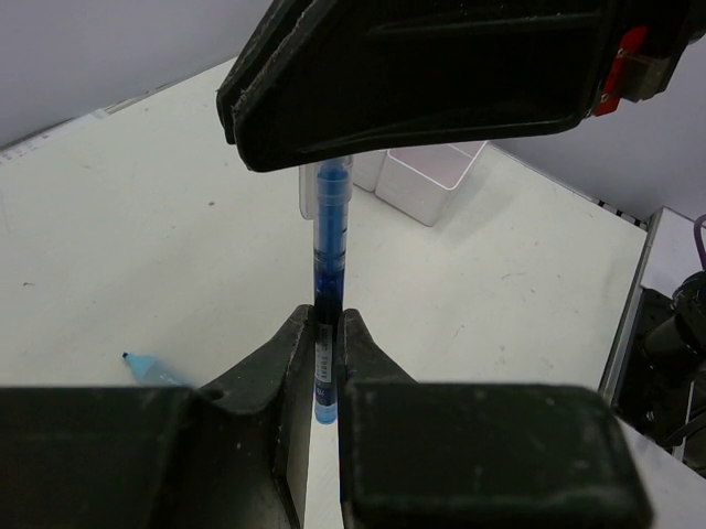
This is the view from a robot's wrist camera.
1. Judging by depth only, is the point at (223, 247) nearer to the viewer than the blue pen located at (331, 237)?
No.
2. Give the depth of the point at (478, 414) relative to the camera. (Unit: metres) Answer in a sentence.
Looking through the camera, the point at (478, 414) is about 0.033 m away.
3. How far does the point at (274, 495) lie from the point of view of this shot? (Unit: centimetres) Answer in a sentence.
The point at (274, 495) appears at a camera distance of 6.9 cm.
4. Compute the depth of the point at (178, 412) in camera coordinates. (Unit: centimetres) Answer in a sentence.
Looking through the camera, the point at (178, 412) is about 3.6 cm away.
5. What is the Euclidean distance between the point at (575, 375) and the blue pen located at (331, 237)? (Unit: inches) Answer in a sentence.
The distance from the point at (575, 375) to the blue pen located at (331, 237) is 17.6 in.
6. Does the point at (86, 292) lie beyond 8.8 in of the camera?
Yes.
